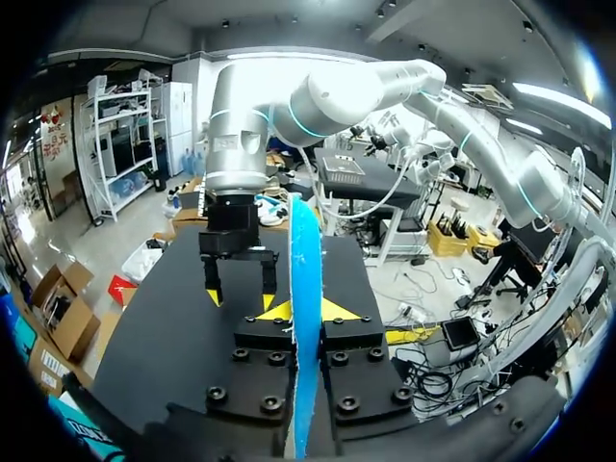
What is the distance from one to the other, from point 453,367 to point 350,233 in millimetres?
1602

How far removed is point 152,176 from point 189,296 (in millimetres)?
3334

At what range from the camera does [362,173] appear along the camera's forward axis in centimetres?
122.7

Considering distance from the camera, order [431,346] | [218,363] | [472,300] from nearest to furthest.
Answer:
[218,363] → [431,346] → [472,300]

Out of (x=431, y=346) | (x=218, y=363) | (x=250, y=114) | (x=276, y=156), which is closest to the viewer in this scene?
(x=250, y=114)

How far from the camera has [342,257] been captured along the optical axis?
657 millimetres

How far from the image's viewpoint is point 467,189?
4.412 meters

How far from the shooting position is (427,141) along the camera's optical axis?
1.103 metres

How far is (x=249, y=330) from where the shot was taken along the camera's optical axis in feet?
0.247

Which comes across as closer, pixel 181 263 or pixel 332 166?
pixel 181 263

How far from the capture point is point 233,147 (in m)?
0.253

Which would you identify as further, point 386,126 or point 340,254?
point 386,126

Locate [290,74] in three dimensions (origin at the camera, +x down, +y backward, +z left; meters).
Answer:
(-3.391, -3.628, 0.445)

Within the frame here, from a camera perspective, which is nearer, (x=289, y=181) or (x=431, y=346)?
(x=431, y=346)

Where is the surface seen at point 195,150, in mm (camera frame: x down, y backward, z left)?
(-1385, -3140, 2098)

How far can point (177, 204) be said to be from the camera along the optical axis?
1630 millimetres

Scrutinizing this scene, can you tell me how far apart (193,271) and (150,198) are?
2941 mm

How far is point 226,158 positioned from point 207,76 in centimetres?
501.5

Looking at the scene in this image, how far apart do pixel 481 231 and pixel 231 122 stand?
9.631 ft

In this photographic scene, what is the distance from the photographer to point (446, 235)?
1883 millimetres

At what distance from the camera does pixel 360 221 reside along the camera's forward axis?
2136mm

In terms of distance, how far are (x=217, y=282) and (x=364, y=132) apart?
6.777ft

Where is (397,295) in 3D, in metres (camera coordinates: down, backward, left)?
(0.564, -1.464, -0.699)
